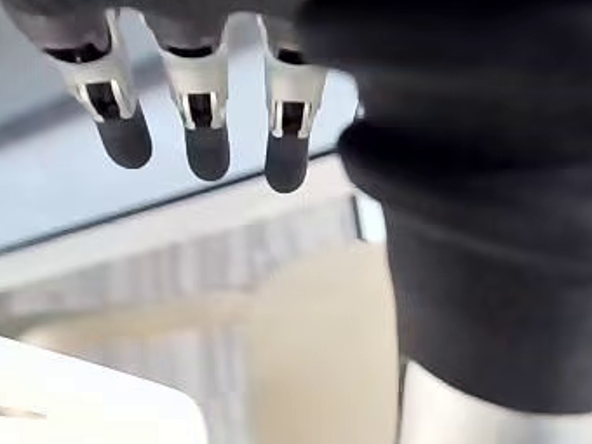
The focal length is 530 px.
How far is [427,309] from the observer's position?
9.7cm

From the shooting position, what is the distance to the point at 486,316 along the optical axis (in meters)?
0.095

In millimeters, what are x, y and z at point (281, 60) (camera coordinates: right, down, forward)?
(-5, -50, 169)

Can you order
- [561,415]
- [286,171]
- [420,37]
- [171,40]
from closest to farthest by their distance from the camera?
[420,37] < [561,415] < [171,40] < [286,171]

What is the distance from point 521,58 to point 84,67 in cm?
12.3

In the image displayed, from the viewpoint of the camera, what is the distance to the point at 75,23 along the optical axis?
12.2cm

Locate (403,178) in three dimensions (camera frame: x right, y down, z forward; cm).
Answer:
(1.5, -0.6, 7.6)

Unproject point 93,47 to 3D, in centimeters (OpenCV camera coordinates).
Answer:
(-5.3, -4.5, 14.1)

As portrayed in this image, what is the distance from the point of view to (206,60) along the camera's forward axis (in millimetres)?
180

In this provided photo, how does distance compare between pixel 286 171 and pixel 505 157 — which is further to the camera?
pixel 286 171

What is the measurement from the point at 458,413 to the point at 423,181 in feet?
0.221

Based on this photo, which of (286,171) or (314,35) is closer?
(314,35)

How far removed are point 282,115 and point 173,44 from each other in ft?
0.143

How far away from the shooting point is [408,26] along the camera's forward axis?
0.066 metres

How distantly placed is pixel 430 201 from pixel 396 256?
0.017 m

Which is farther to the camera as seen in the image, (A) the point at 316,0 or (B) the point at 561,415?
(B) the point at 561,415

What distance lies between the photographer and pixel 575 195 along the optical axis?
0.070 meters

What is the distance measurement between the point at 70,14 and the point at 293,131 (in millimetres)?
103

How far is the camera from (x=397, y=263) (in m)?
0.091

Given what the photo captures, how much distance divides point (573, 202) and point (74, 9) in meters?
0.088

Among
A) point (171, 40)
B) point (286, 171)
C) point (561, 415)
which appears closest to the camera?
point (561, 415)

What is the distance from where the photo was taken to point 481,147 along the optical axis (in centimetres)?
7.1

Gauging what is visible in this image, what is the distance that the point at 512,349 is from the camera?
9.9 centimetres
